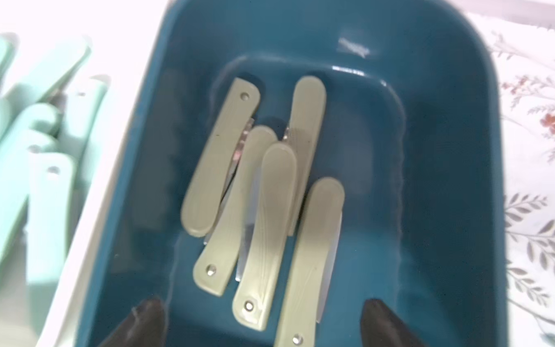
1. Tell which is farther away: point column 142, row 74 or point column 298, row 25.
[1] point column 298, row 25
[2] point column 142, row 74
[1] point column 298, row 25
2. Depth estimate for point column 254, row 45, please.
[1] 38.8 centimeters
[2] 18.6 centimeters
[2] 18.6 centimeters
3. i need the depth for point column 192, row 269
[1] 3.3 centimeters
[2] 17.0 centimeters
[3] 5.8 centimeters
[4] 9.9 centimeters
[2] 17.0 centimeters
4. From this vantage point, how far off is point column 42, row 340?
[1] 10.2 centimeters
[2] 5.2 centimeters
[3] 19.9 centimeters
[1] 10.2 centimeters
5. distance camera point column 82, row 162
[1] 16.6 centimeters
[2] 10.3 centimeters
[1] 16.6 centimeters
6. Please tell me the depth of point column 48, row 40 as seen from the camera.
[1] 18.9 centimeters
[2] 154.4 centimeters
[3] 76.6 centimeters
[4] 38.0 centimeters
[1] 18.9 centimeters
